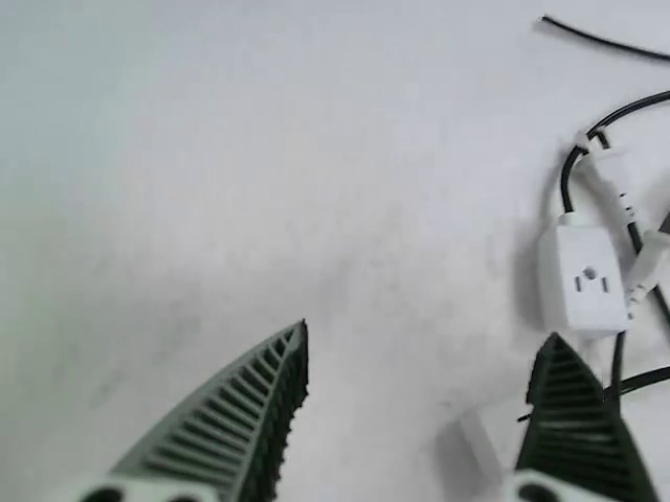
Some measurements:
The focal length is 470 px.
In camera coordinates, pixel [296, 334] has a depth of twelve centimetres.
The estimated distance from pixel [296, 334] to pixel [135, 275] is eleven centimetres.
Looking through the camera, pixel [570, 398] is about ten centimetres away.
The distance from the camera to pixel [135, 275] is twenty centimetres.
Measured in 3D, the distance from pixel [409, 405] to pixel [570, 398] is ten centimetres.
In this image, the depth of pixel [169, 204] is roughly twenty-one centimetres.
